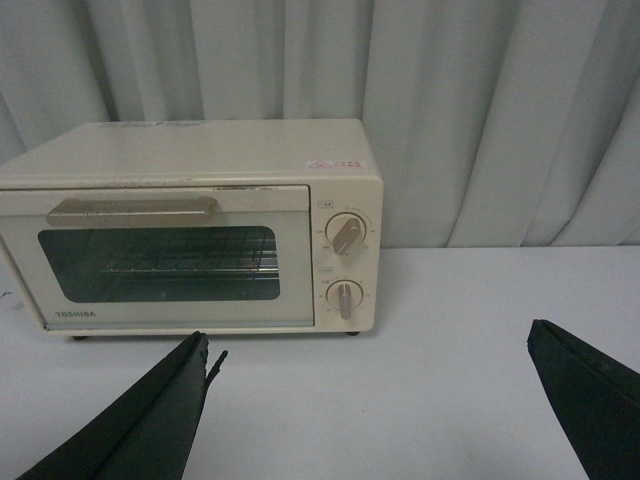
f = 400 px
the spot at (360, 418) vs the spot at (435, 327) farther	spot at (435, 327)
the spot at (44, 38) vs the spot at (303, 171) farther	spot at (44, 38)
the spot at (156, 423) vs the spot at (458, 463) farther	spot at (458, 463)
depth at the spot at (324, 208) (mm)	352
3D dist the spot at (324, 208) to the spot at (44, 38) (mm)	390
